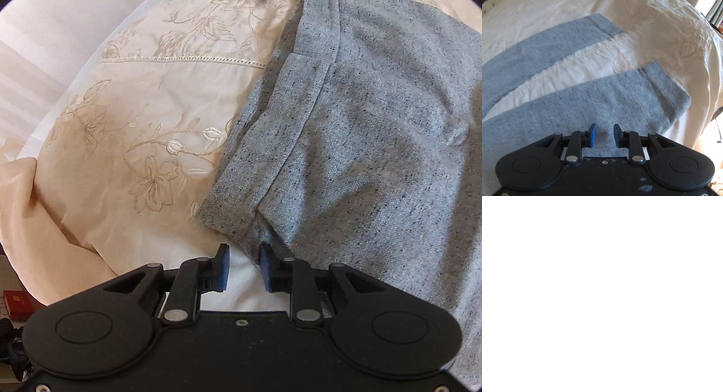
closer: point <188, 157> or the cream embroidered bed cover located at <135, 120> = Point <188, 157>.
viewer distance to point <200, 142> = 193 mm.
farther from lens, point <232, 93> or point <236, 250> = Point <232, 93>.
estimated depth of point <253, 210> = 149 mm.
